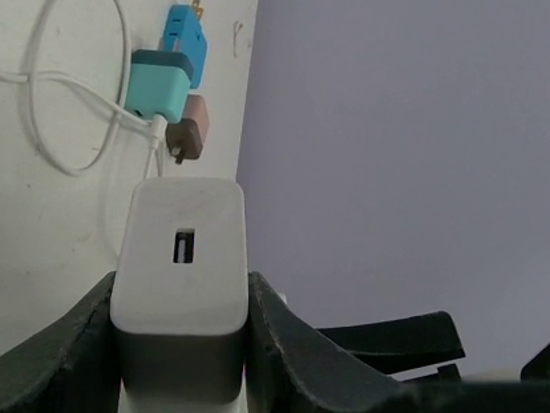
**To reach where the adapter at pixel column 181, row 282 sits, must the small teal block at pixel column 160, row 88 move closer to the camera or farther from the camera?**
closer

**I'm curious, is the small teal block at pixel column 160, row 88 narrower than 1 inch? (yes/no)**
no

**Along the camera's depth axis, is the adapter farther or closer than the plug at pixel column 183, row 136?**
closer

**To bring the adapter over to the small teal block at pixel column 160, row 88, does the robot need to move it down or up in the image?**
up

